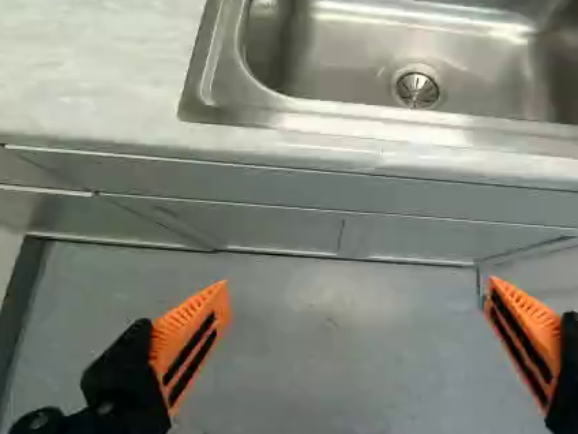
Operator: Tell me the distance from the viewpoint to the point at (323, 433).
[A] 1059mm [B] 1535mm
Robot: A
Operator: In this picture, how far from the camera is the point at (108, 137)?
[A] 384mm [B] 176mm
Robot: A
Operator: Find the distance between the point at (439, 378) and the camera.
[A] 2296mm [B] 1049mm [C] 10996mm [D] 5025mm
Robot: B
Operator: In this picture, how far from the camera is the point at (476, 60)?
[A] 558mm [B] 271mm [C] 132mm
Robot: A
